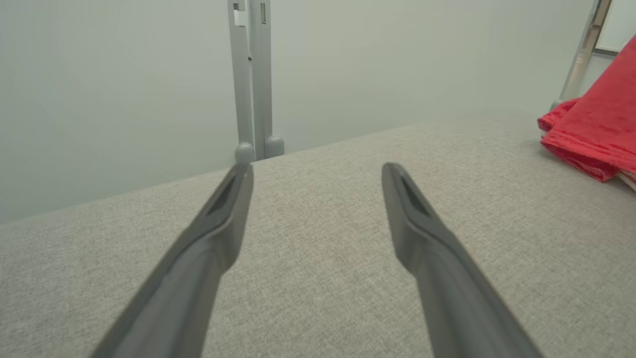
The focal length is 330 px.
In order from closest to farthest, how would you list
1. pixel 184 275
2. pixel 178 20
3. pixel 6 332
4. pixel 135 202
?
pixel 184 275
pixel 6 332
pixel 135 202
pixel 178 20

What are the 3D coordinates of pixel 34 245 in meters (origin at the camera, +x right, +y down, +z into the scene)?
(-0.198, 0.047, 0.216)

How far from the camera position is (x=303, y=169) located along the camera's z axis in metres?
0.322

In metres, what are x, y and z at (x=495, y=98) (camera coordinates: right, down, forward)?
(0.561, -0.254, 1.010)

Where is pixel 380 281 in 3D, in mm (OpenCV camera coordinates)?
(38, 61, 198)

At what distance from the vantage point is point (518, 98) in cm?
108.2

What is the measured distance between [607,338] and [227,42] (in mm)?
582

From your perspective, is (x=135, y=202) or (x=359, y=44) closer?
(x=135, y=202)

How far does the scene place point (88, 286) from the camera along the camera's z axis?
0.184 metres

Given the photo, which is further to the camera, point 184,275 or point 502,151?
point 502,151

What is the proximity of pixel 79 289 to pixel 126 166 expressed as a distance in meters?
0.420

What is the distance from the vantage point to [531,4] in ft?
2.892

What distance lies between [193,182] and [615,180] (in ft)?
1.415

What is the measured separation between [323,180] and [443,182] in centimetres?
11.1

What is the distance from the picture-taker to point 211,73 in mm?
553

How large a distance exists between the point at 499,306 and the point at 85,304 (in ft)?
0.660

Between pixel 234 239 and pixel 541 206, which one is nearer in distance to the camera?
pixel 234 239

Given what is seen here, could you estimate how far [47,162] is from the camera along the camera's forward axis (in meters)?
0.474

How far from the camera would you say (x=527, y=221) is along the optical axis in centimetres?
25.8

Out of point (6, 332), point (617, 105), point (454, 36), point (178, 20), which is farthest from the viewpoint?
point (454, 36)

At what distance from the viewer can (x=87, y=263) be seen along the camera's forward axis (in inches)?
7.89

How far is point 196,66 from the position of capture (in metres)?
0.534
